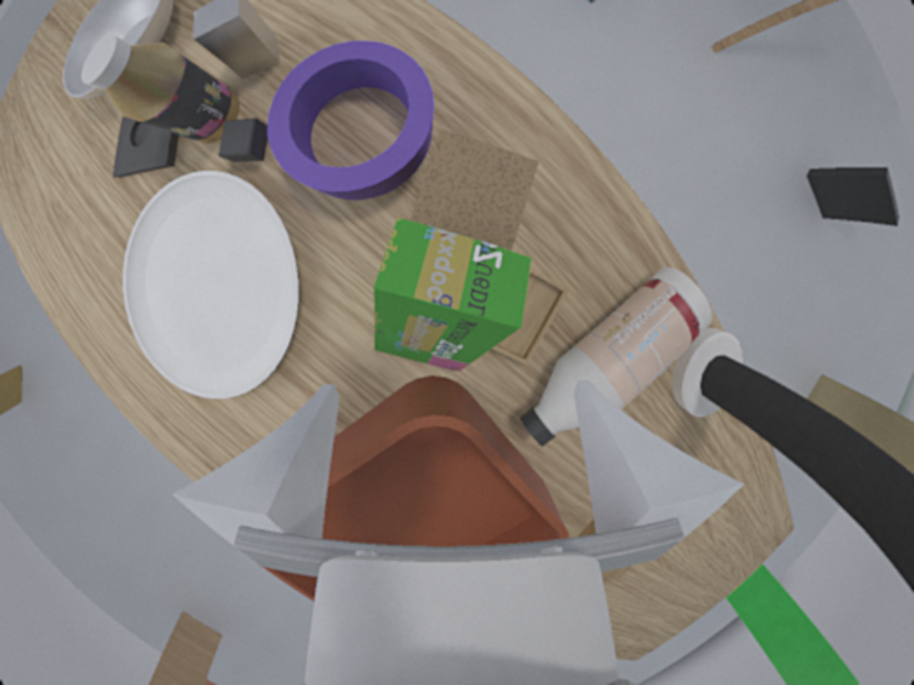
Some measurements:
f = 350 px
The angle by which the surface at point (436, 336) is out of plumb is 31 deg.
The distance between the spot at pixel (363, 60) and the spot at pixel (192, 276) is 8 in.
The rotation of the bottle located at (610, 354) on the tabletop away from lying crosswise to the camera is 40 deg.
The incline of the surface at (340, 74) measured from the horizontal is 90 deg.
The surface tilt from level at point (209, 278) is 0 deg.
